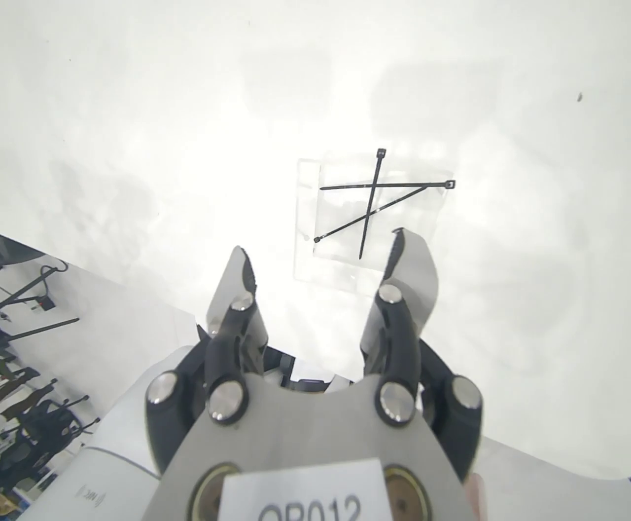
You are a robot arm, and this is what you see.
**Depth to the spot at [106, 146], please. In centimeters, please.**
23.7 centimeters

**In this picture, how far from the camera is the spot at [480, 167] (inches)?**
5.8 inches

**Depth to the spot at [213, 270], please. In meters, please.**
0.258 meters

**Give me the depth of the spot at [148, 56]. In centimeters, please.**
18.6 centimeters

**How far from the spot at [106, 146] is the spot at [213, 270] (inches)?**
6.9 inches

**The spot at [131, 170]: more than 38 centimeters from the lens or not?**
nope

